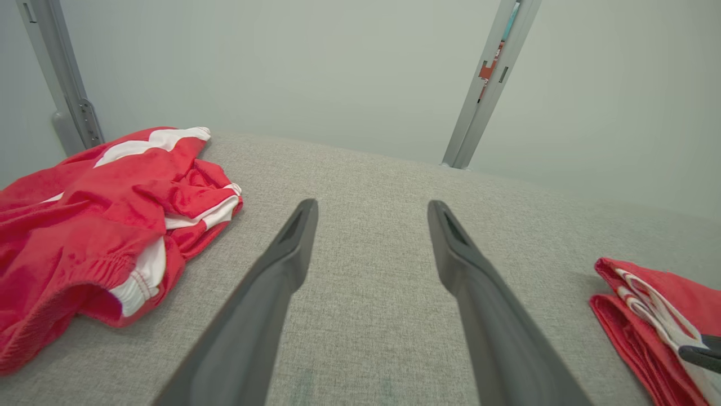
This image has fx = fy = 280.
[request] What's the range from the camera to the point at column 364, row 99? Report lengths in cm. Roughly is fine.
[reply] 66 centimetres.
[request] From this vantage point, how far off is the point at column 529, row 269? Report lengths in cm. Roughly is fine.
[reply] 25 centimetres.
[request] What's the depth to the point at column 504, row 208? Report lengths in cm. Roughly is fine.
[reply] 34 centimetres.
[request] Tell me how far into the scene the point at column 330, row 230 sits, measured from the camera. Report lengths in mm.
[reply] 253 millimetres.
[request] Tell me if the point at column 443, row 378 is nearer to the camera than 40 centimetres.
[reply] Yep.
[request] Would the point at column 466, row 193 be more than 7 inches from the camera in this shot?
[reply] Yep.
